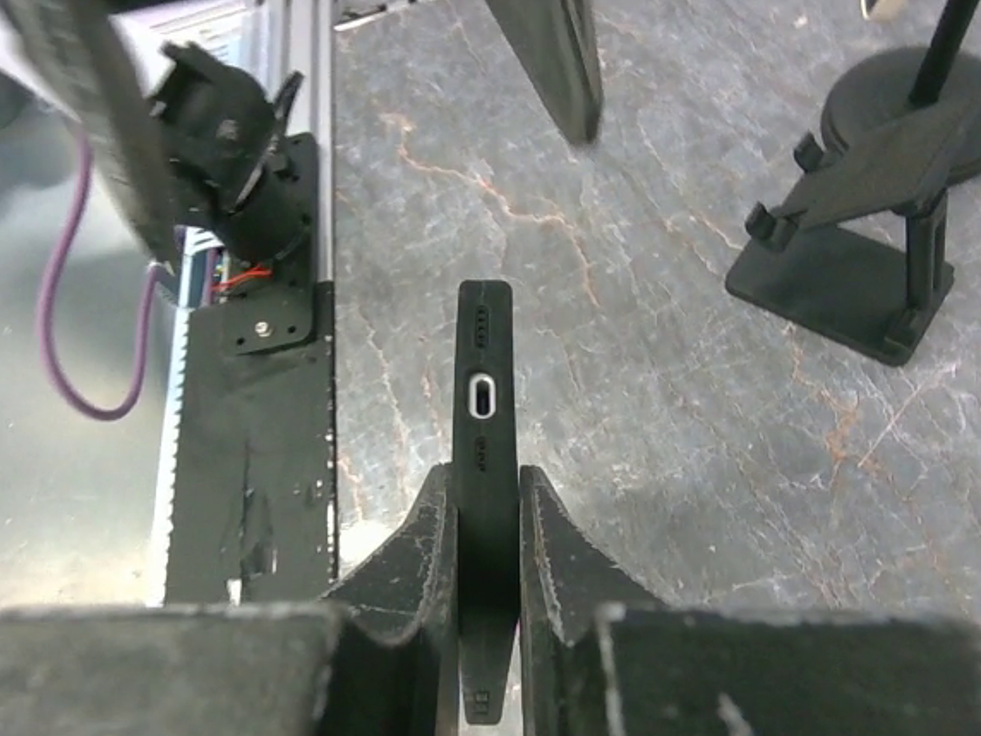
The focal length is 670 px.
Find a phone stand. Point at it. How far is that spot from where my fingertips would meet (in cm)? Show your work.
Where the fingertips would meet: pixel (494, 486), depth ≈ 14.9 cm
Phone stand: pixel (870, 295), depth ≈ 39.4 cm
Forward = object depth − fingertip depth = 39.4 − 14.9 = 24.5 cm
Right of the fingertips ≈ 21.9 cm
Down from the fingertips ≈ -7.8 cm
Total distance = √(forward² + right² + down²) = √(24.5² + 21.9² + (-7.8)²) = 33.8 cm
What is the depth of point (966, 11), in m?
0.360
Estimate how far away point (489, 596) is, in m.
0.115
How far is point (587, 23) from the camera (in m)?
0.124
